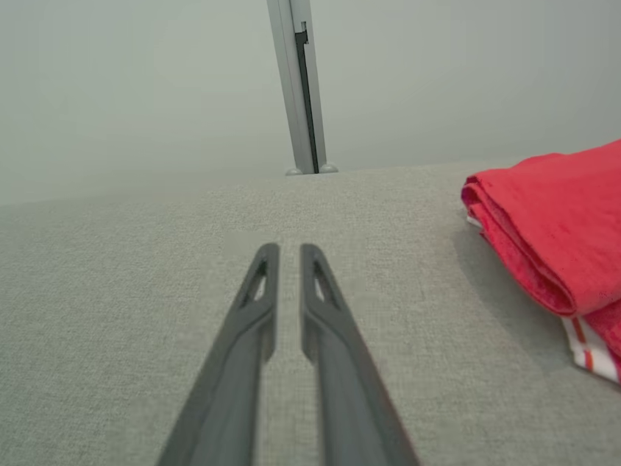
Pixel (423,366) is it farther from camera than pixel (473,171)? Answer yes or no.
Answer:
no
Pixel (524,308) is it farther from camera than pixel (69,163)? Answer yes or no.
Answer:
no
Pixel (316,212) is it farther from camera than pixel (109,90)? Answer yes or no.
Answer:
no
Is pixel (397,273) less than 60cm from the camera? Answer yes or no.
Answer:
yes
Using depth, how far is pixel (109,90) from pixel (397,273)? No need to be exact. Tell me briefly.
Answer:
It comes to 70cm.
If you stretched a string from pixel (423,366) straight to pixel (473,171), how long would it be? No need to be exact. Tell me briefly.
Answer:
Just about 27cm.
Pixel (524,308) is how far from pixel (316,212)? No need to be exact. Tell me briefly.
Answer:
My estimate is 19cm.
